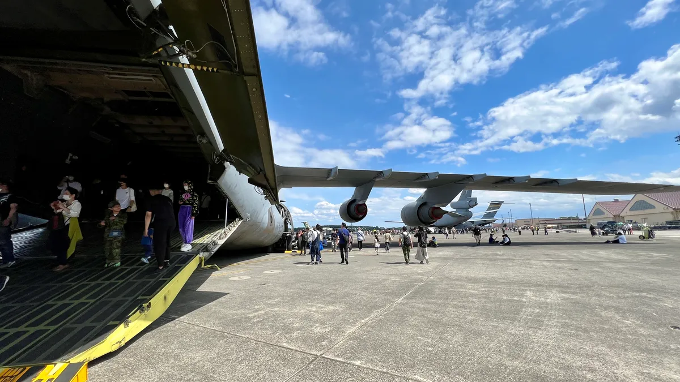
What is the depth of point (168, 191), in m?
5.277
